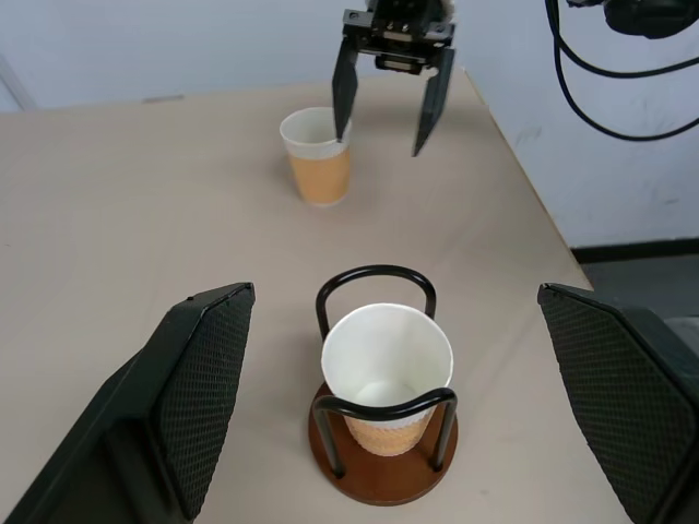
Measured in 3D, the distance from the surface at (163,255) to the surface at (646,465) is 43.6 centimetres.
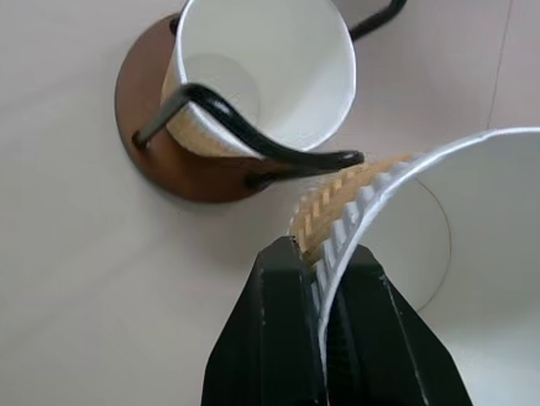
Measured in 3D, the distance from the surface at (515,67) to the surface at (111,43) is 34.3 centimetres.
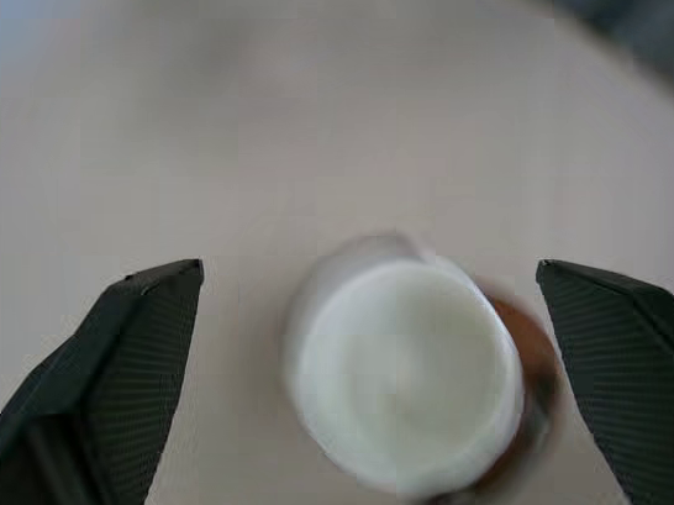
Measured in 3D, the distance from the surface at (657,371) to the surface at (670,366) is 0.3 centimetres.
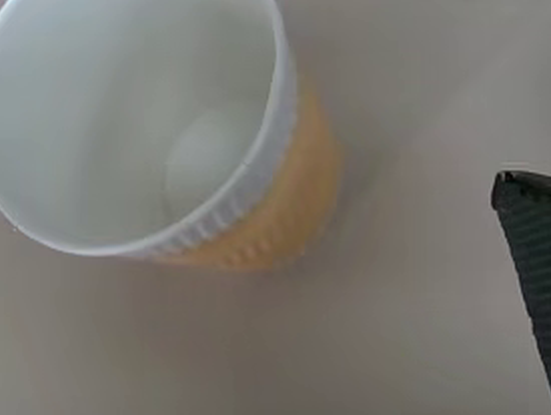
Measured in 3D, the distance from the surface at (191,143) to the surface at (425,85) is 6.7 centimetres.
